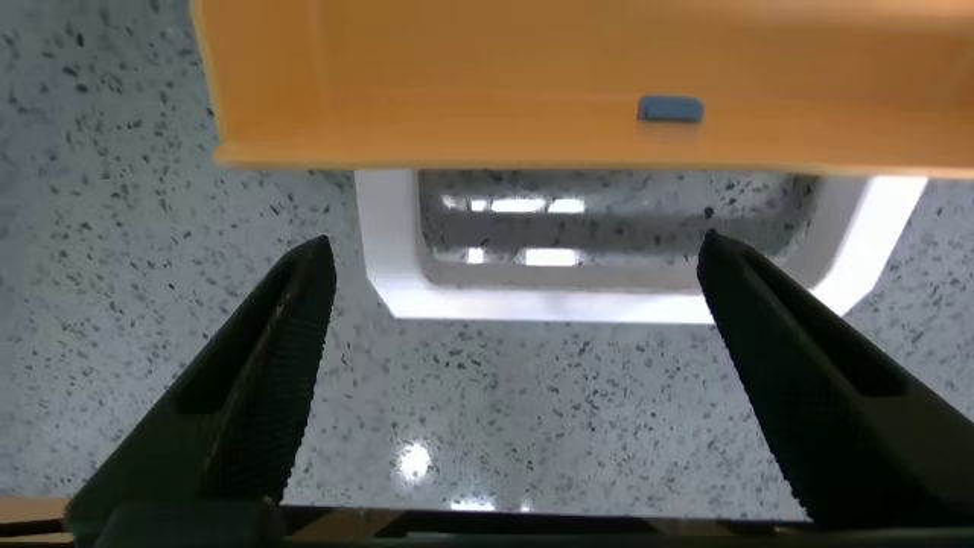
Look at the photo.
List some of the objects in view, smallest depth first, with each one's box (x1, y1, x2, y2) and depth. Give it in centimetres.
1. white plastic tray: [355, 170, 927, 324], 13.1 cm
2. orange plastic bin: [195, 0, 974, 175], 14.4 cm

